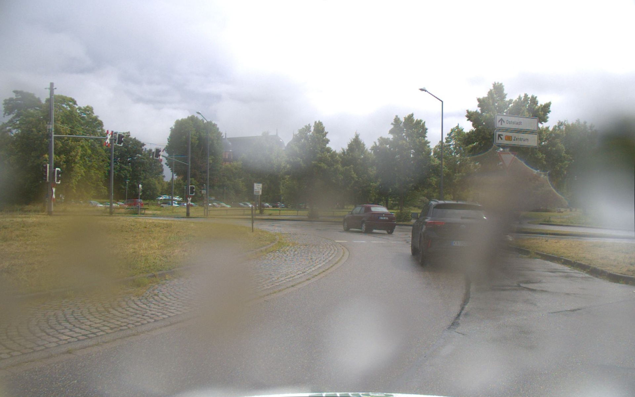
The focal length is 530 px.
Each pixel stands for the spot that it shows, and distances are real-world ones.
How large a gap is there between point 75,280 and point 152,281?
4.15 feet

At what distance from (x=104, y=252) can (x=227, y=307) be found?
5.43 meters

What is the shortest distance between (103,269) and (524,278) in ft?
26.5

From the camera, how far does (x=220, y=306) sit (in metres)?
7.10

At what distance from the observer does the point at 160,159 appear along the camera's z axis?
50824 millimetres

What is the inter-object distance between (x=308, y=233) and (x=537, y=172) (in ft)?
70.4

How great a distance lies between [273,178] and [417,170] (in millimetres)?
24233

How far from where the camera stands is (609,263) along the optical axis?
1218 cm

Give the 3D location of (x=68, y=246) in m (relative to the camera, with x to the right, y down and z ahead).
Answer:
(-5.94, 1.13, 12.49)

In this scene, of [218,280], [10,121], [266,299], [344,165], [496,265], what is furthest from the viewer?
[10,121]

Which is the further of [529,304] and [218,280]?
[218,280]

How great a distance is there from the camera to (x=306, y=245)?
16115 mm

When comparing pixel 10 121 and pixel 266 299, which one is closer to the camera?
pixel 266 299

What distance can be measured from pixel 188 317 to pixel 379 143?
131 feet

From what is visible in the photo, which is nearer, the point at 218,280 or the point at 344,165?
the point at 218,280

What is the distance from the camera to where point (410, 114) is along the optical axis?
153 ft

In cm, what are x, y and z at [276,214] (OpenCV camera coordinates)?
(-541, 213, 6211)

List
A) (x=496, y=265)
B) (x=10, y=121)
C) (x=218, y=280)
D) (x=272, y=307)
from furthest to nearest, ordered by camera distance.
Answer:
(x=10, y=121) > (x=496, y=265) > (x=218, y=280) > (x=272, y=307)

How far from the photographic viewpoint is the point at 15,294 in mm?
6766

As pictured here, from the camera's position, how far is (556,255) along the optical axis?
15.2 metres

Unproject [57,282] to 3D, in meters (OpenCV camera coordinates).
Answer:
(-3.72, 1.16, 7.47)

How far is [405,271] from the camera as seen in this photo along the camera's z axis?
11.8 metres

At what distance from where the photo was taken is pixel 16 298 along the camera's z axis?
22.2 feet
